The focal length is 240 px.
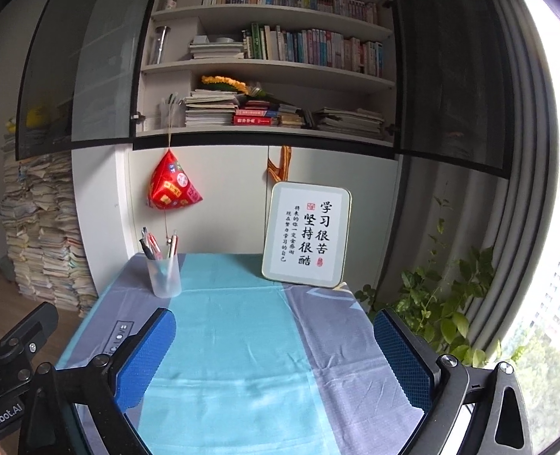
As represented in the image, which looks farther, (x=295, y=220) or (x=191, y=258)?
(x=191, y=258)

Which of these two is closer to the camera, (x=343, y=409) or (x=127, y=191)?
(x=343, y=409)

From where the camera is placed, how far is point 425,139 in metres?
0.706

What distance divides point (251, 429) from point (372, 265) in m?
0.919

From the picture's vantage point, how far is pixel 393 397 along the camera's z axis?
0.255 m

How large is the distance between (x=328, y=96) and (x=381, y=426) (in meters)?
1.210

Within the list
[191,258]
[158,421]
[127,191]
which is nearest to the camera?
[158,421]

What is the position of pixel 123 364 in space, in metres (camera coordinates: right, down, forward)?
(-0.053, 0.046, 0.058)

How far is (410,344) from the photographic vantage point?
0.238 ft

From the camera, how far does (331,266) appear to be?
0.540 metres

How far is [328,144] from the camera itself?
82.3 centimetres

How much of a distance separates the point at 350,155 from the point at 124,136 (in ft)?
2.700

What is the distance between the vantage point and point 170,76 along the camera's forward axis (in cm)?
72.1

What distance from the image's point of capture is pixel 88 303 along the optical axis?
90.5 cm

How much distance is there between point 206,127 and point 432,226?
34.53 inches

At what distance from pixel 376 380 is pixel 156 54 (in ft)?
3.789

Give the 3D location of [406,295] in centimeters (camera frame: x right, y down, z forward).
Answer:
(36.6, 19.1, 59.6)

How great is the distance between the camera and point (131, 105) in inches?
26.15

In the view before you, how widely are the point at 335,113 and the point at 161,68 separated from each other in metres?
0.709

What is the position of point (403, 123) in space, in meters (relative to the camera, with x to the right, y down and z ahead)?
(0.495, -0.422, 0.800)

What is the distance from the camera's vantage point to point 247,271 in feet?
1.922

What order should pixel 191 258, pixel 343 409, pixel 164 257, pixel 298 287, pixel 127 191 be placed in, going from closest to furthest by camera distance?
pixel 343 409, pixel 164 257, pixel 298 287, pixel 191 258, pixel 127 191

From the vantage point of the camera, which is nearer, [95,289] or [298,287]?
[298,287]
